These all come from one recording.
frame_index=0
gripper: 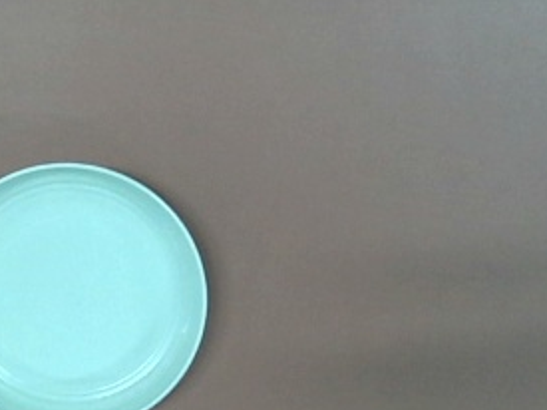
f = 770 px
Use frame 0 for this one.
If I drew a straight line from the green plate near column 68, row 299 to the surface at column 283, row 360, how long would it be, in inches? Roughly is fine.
7
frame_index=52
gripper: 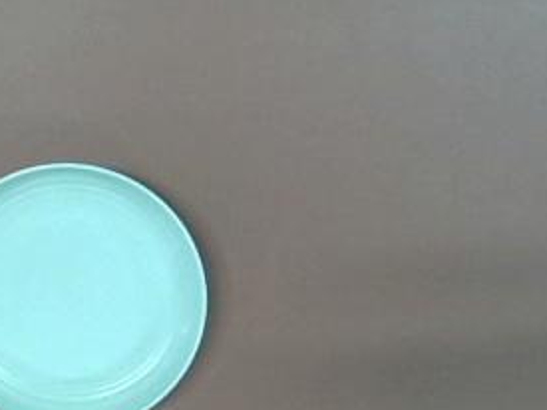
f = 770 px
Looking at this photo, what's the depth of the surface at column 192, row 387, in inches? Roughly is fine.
23
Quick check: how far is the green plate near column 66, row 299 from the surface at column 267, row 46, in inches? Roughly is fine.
9
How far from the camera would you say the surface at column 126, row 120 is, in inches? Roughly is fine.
22
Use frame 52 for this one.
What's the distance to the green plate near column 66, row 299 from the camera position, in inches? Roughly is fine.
22
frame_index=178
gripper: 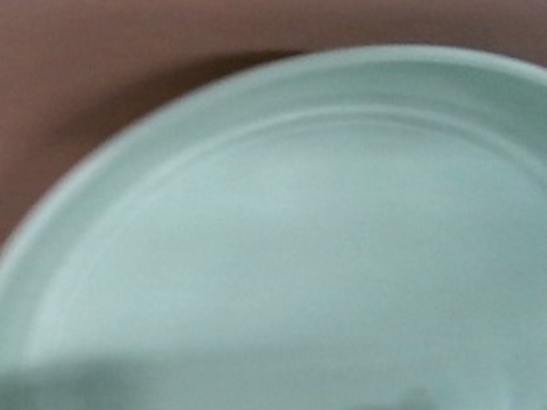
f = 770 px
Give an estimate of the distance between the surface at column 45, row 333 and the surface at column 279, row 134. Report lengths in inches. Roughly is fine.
3
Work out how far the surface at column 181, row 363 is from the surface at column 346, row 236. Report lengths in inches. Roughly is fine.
2
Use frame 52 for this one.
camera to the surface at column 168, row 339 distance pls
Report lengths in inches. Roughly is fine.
22
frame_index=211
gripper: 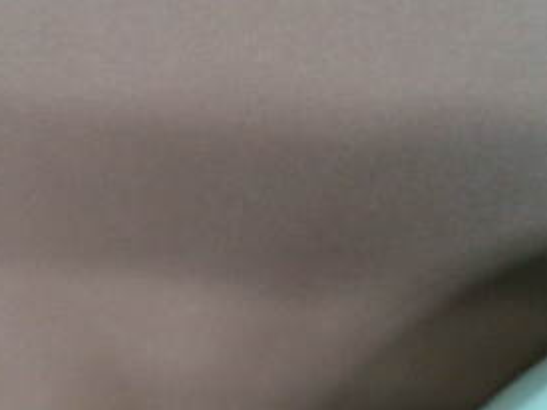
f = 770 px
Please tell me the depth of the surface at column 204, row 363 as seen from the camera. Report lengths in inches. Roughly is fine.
6
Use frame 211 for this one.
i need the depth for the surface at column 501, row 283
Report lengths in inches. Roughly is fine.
6
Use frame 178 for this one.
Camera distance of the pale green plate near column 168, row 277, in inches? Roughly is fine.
8
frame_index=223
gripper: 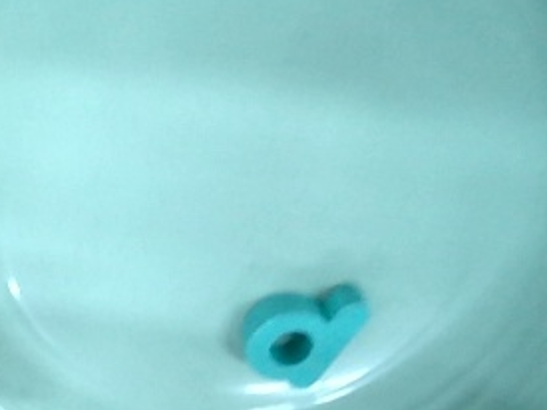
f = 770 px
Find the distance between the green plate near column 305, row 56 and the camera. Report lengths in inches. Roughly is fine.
7
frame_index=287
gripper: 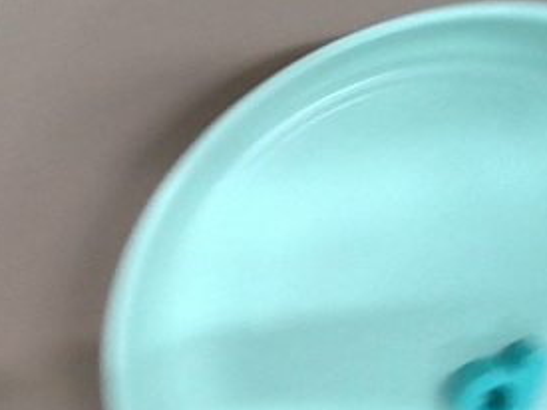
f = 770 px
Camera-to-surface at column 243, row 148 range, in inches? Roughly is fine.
9
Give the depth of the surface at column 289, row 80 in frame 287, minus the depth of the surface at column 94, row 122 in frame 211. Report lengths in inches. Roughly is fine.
2
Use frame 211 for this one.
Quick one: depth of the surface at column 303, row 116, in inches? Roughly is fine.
6
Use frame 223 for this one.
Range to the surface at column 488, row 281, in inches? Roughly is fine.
8
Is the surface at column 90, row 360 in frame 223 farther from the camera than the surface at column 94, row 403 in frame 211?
yes
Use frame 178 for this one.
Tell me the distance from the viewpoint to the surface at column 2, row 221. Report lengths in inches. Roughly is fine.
7
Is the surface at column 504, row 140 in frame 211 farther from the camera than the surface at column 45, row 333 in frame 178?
no
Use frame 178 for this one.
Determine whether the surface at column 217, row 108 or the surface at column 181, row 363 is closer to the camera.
surface at column 217, row 108
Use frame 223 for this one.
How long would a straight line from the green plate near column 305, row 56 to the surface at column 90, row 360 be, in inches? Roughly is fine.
4
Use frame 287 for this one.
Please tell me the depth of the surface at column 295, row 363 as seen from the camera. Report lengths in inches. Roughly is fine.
10
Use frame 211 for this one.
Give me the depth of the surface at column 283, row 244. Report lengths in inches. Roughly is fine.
6
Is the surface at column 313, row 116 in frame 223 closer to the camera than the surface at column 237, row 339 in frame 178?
yes
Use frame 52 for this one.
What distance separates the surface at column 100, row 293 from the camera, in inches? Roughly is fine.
22
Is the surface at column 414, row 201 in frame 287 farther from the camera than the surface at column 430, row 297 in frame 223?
yes
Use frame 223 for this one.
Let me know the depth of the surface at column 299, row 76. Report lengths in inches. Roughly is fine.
7
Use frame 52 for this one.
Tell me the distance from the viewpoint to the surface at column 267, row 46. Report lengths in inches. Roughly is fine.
22
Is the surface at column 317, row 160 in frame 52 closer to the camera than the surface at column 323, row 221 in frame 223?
no
